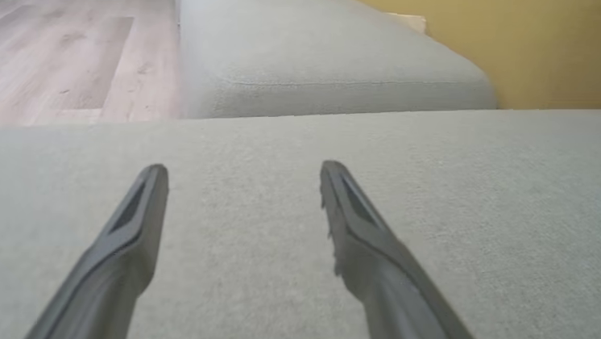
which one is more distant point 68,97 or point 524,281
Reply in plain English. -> The farther one is point 68,97.
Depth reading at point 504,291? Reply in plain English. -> Somewhere near 26.0 centimeters.
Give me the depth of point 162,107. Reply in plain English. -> Depth: 121.9 centimeters.
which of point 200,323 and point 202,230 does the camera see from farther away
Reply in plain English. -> Point 202,230 is the farther one.
